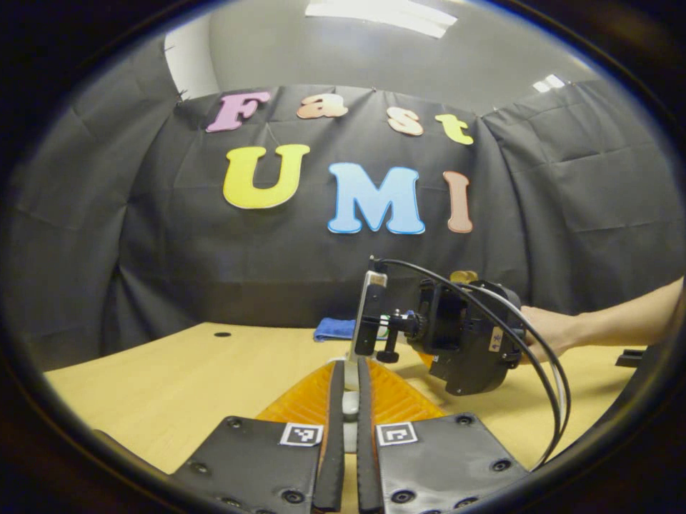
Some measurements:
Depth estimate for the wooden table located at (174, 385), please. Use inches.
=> Approximately 10.0 inches.
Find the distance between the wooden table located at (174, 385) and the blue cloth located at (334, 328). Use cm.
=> Approximately 51.7 centimetres.
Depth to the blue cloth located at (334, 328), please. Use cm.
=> Approximately 69.1 centimetres.
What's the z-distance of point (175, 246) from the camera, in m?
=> Approximately 0.704 metres.
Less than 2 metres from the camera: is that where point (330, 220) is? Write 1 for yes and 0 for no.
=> 1
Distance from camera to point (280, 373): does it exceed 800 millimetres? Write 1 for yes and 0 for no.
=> 0
